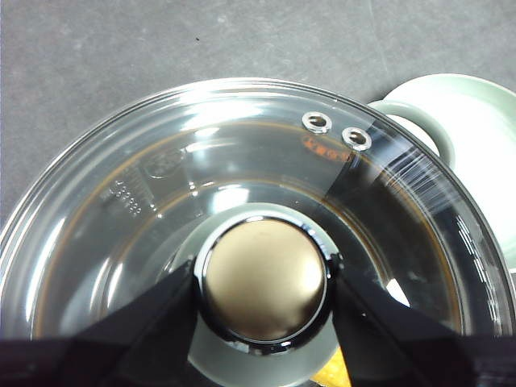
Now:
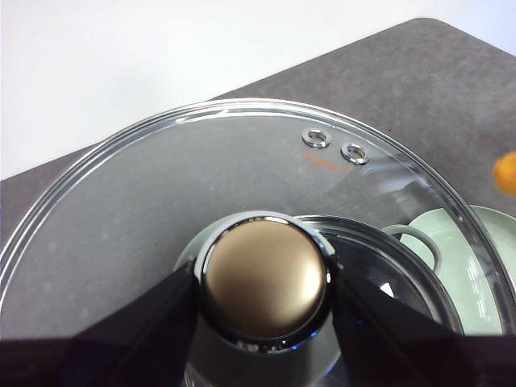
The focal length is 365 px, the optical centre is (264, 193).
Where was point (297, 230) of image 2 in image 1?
moved
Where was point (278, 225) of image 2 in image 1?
moved
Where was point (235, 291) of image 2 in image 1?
moved
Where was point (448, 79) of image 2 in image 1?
out of view
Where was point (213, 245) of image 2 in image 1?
moved
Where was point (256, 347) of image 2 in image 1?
moved
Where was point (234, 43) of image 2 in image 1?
out of view
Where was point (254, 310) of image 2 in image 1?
moved
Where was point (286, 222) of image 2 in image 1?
moved
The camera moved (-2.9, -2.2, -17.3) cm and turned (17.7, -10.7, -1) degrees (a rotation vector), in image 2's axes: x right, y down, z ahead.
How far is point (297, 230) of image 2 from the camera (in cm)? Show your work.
Same point in image 1: it moved, so can't triangulate
Estimated depth ≈ 11.7 cm
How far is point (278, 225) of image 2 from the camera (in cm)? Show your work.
Same point in image 1: it moved, so can't triangulate
Estimated depth ≈ 11.7 cm
